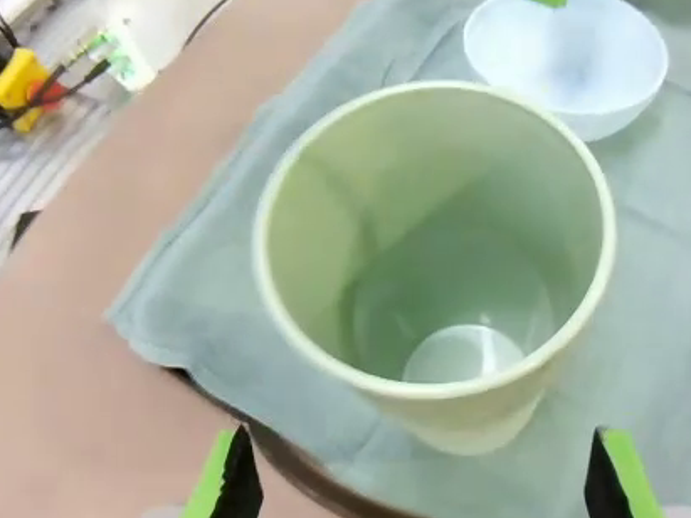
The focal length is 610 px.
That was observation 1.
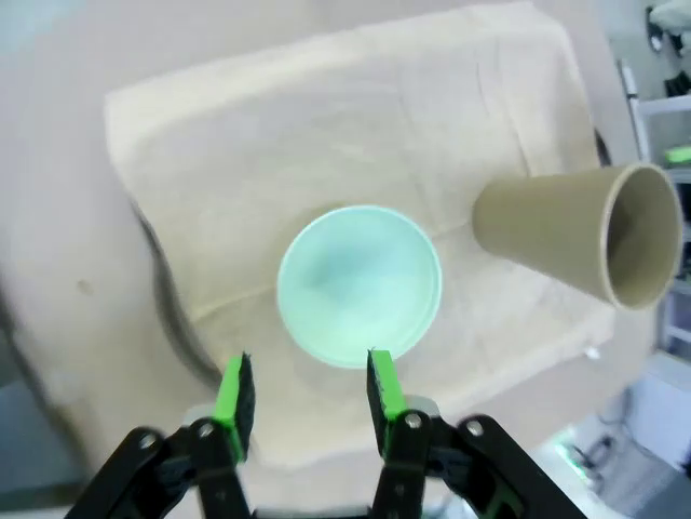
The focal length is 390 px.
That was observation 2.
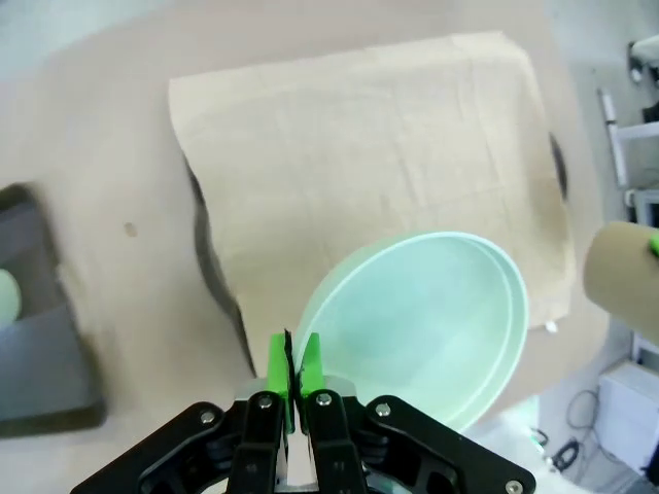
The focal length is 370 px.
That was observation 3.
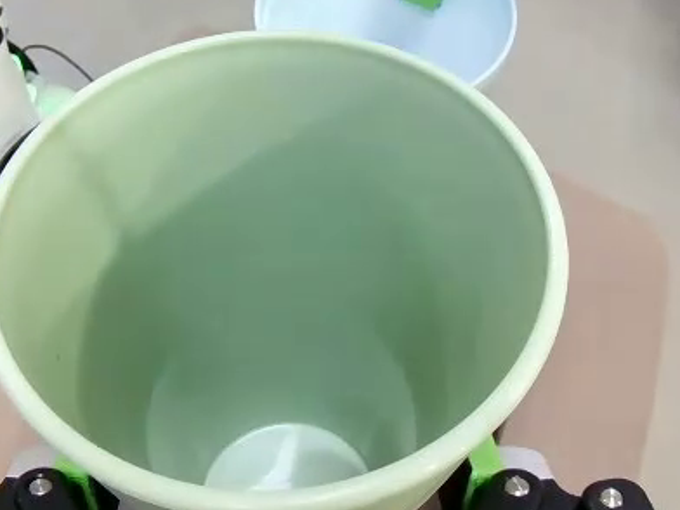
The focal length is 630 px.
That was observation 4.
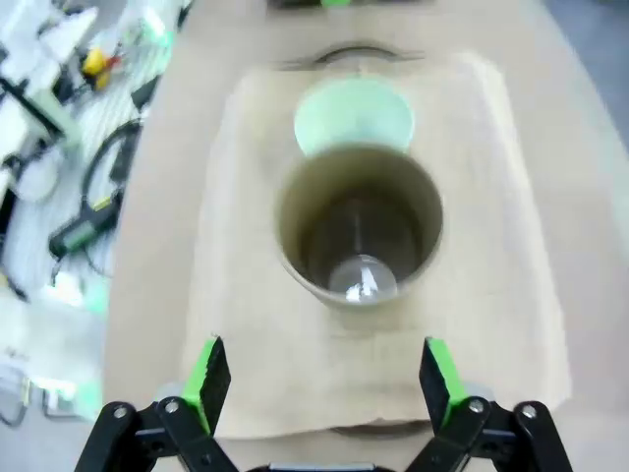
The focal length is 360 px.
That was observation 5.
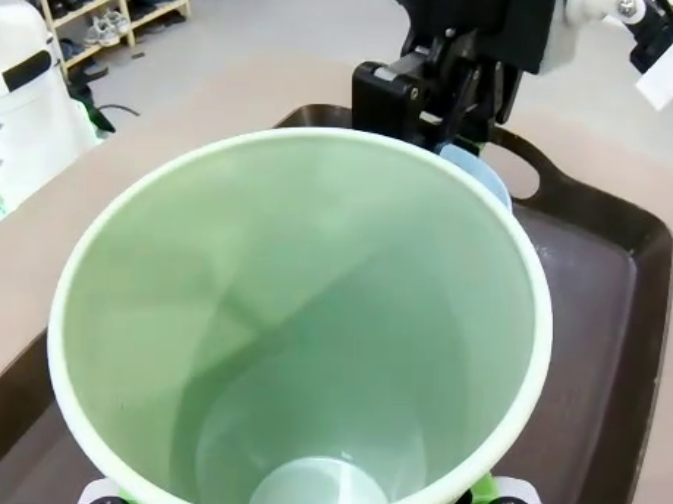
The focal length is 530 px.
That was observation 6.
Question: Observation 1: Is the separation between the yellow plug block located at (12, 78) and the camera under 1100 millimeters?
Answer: yes

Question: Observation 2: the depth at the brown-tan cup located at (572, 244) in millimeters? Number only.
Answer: 190

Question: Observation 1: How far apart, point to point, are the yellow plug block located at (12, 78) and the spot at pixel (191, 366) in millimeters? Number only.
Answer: 552

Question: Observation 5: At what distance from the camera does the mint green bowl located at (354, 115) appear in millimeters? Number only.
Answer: 346

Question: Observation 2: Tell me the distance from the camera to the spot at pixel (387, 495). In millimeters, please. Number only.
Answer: 78

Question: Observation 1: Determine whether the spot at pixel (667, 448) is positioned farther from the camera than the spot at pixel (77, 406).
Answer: no

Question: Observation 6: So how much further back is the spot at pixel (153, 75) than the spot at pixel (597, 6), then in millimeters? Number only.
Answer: 2269

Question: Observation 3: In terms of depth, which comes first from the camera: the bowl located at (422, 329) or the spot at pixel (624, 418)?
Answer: bowl located at (422, 329)

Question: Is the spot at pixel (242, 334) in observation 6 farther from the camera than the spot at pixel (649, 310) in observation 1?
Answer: no

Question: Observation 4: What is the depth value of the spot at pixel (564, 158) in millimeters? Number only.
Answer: 1902

